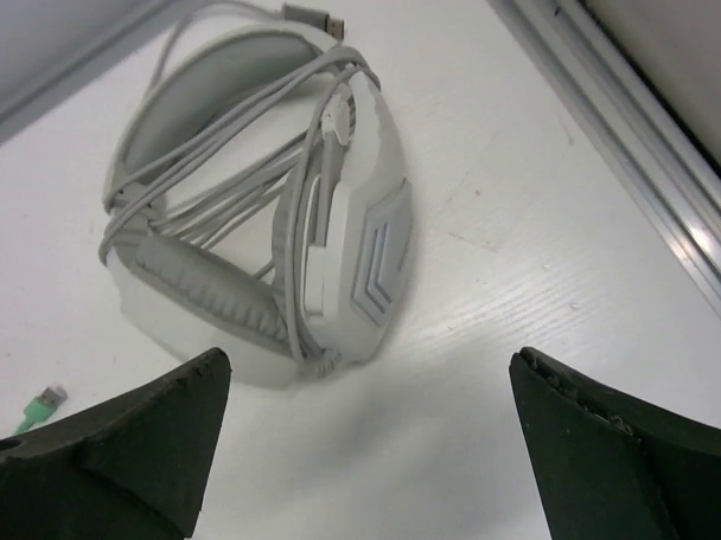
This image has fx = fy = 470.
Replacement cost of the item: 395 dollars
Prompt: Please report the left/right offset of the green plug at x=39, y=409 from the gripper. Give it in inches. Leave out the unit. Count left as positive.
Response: +9.2

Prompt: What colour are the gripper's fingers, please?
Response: The gripper's fingers are black.

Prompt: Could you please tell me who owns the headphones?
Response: I'm sorry, but I can't tell who owns the headphones from the photo.

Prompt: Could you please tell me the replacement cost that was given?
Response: 395 dollars.

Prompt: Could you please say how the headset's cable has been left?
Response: Wrapped around the headset.

